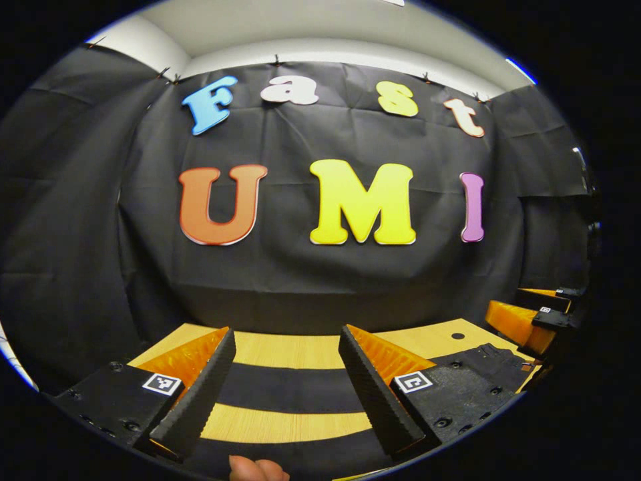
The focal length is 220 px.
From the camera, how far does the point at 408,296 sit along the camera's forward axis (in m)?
0.664

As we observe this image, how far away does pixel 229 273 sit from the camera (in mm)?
614

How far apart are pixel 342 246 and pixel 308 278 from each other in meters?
0.152

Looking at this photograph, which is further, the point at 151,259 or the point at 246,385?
the point at 151,259

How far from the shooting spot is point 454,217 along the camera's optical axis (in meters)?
0.647

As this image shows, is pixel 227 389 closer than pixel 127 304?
Yes

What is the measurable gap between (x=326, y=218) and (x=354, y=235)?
0.103m

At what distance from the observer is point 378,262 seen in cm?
64.6

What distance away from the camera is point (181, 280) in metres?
0.599

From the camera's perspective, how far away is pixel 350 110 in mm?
665

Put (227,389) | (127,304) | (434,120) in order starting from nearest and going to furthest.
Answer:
(227,389)
(127,304)
(434,120)

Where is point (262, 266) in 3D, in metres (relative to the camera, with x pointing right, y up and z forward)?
(-0.176, -0.089, 0.625)

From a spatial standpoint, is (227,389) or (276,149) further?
(276,149)

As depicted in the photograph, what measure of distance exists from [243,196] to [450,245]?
72.2 cm

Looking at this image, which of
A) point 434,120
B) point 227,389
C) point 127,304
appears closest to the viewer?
point 227,389

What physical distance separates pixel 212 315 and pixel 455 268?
2.885ft

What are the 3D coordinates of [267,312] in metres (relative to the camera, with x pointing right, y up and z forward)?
(-0.163, -0.259, 0.626)

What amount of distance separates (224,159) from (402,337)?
0.937 m

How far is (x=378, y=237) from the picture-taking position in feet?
2.139

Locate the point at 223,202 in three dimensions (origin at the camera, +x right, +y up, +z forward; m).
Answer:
(-0.311, 0.144, 0.630)

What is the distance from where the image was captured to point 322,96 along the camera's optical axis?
67.9 cm

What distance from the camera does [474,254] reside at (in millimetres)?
673

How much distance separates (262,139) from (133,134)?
2.302 ft
